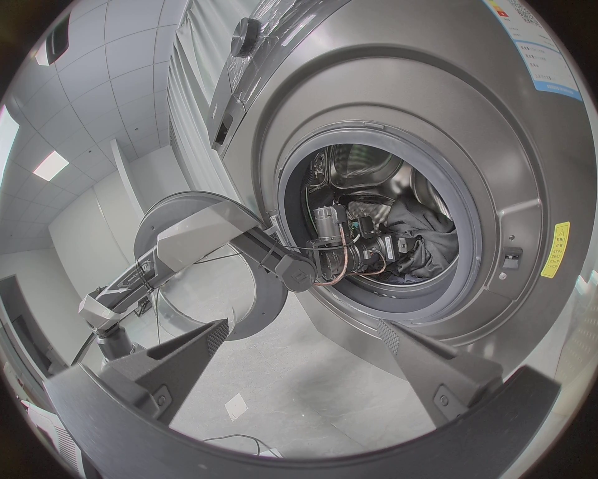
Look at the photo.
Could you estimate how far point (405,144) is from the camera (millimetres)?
110 millimetres.
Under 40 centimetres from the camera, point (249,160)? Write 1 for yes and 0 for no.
1
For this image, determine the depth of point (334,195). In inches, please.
21.8 inches.
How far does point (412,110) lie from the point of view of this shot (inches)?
3.6 inches.
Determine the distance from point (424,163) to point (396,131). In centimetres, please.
3.7 centimetres.
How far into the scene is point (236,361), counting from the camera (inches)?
25.1 inches.
